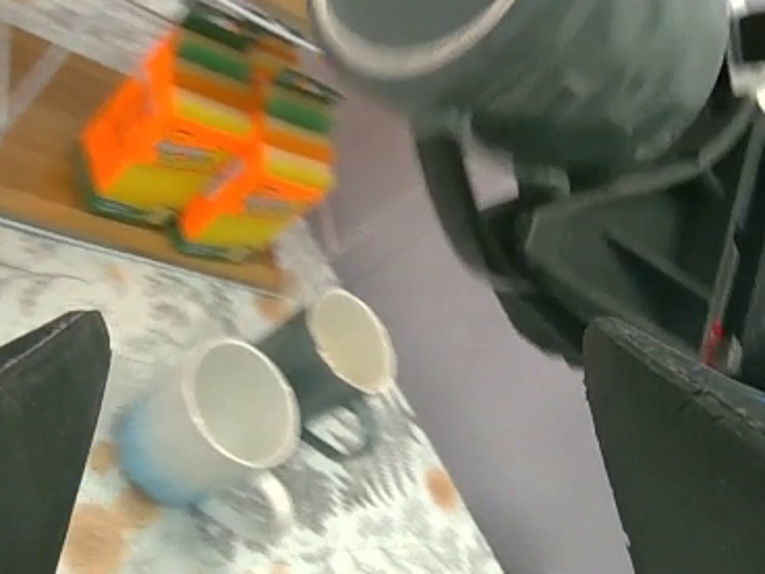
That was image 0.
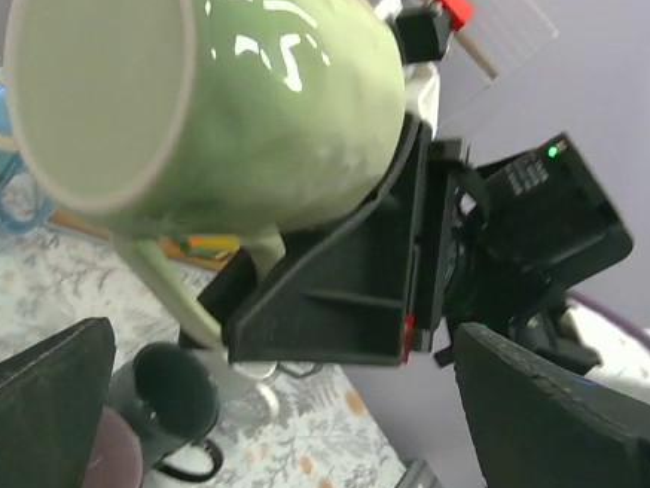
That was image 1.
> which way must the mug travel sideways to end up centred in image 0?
Right
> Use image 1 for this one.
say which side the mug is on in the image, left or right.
Left
